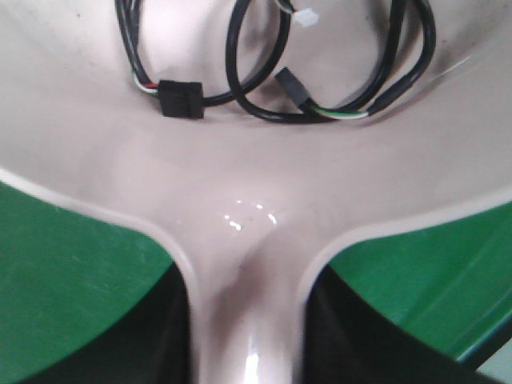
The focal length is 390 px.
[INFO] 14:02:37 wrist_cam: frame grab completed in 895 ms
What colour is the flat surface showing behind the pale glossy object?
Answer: It is green.
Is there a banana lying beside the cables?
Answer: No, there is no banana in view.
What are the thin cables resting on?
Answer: a pale pinkish, glossy surface
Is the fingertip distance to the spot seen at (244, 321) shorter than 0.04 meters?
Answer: yes
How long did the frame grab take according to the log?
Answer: The frame grab took 895 ms.
